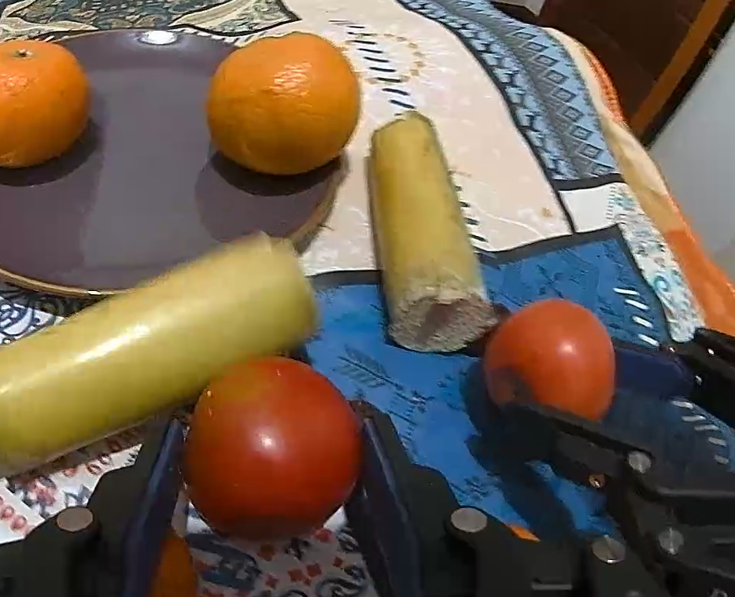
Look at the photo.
**Question:** Estimate the distance from the camera to point <333, 543>.
A: 25.8 cm
B: 13.0 cm
C: 51.4 cm
**Answer:** B

**Question:** Is distance camera to point <169, 364> smaller than 9 cm?
A: No
B: Yes
**Answer:** A

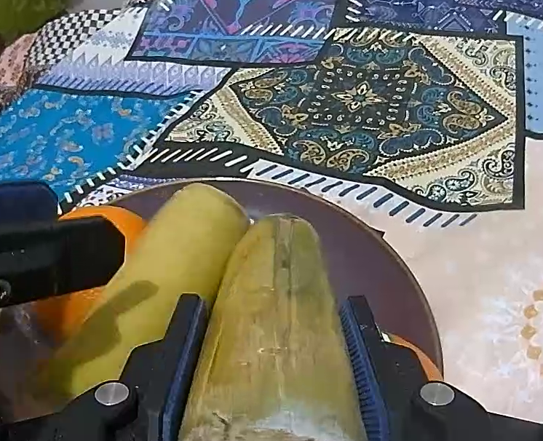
**Question:** Estimate the distance from the camera to point <345, 41>.
A: 36.1 cm
B: 55.0 cm
C: 83.7 cm
**Answer:** A

**Question:** Is distance camera to point <34, 6> smaller than 280 cm?
A: Yes
B: No
**Answer:** A

